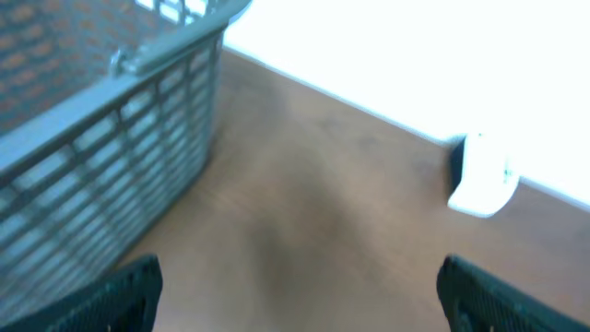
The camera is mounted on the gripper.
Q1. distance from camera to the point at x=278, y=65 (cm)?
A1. 63.8 cm

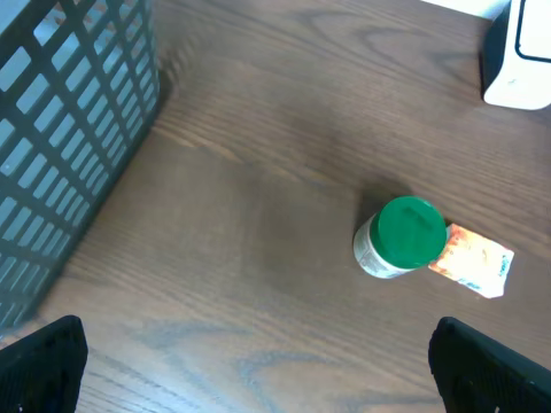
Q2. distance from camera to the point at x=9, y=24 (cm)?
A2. 17.0 cm

